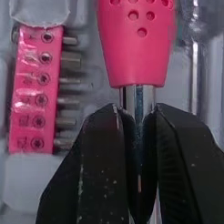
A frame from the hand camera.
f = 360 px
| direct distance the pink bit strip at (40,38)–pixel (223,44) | 6.7 cm. |
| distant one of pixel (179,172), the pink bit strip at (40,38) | The pink bit strip at (40,38). |
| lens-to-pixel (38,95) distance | 12.5 cm. |
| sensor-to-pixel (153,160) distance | 9.2 cm. |
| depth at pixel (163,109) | 9.0 cm. |
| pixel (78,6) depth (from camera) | 12.9 cm. |
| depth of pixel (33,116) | 12.5 cm. |
